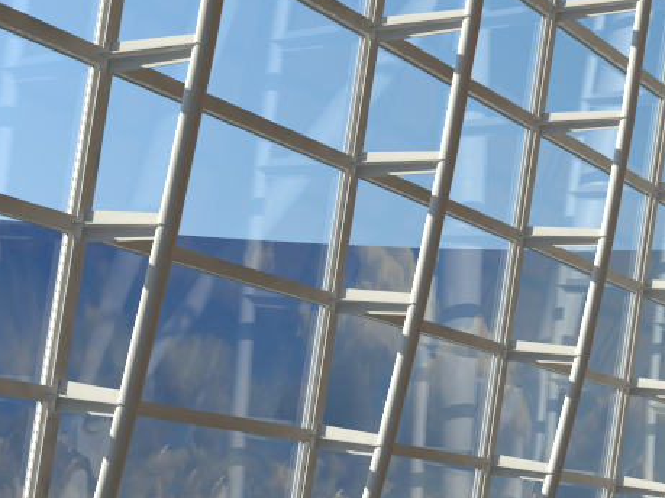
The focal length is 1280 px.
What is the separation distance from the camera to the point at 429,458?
11.5 meters

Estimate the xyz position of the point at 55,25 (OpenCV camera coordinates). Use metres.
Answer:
(-1.76, -1.41, 8.27)

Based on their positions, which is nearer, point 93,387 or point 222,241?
point 93,387

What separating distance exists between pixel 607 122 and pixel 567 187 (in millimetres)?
1225

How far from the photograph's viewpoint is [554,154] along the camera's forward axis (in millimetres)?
13174

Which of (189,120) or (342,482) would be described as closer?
(189,120)

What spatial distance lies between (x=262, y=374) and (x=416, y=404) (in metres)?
2.10

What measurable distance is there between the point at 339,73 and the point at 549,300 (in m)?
3.97

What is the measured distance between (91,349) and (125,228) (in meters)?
0.96

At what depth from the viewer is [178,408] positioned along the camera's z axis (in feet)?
29.6

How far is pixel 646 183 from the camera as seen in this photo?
14.6m

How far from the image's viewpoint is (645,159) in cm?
1475

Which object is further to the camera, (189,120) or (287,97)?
(287,97)

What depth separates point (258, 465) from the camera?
9.80 meters

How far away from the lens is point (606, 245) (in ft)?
39.3

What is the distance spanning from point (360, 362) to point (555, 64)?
13.6 ft

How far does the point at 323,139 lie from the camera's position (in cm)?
1036

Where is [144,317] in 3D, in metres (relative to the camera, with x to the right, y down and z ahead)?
(-1.14, 0.42, 7.72)

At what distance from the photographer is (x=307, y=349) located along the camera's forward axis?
1025cm

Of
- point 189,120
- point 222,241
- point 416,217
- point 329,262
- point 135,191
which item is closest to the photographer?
point 189,120

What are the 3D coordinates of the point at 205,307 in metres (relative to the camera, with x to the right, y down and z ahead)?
(-0.93, 0.43, 9.33)

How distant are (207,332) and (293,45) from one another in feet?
7.69

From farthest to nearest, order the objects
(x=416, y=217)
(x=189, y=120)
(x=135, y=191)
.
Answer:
(x=416, y=217) > (x=135, y=191) > (x=189, y=120)
